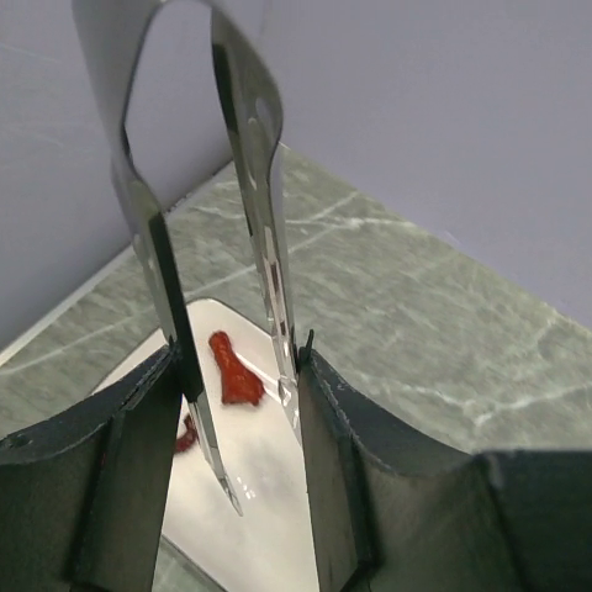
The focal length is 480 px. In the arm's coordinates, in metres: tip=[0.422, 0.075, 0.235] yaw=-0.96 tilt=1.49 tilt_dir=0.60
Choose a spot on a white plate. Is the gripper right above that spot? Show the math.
White plate: pixel (259, 551)
Spot straight below the gripper: (199, 502)
Error right in the image ≈ 0.041 m
Error up in the image ≈ -0.029 m
Image right, in the arm's axes = (cos(yaw), sin(yaw)) = (cos(-0.96), sin(-0.96)) = (0.574, -0.819)
Image up, in the arm's axes = (-sin(yaw), cos(yaw)) = (0.819, 0.574)
Move = error right · image right + error up · image up = 0.041 · (0.574, -0.819) + (-0.029) · (0.819, 0.574) = (0.000, -0.050) m
New position = tip + move = (0.422, 0.075) + (0.000, -0.050) = (0.422, 0.025) m
Length of the move = √(0.000² + (-0.050)²) = 0.050 m
Lined up (within 0.02 m)? 0.050 ≥ 0.02, so no
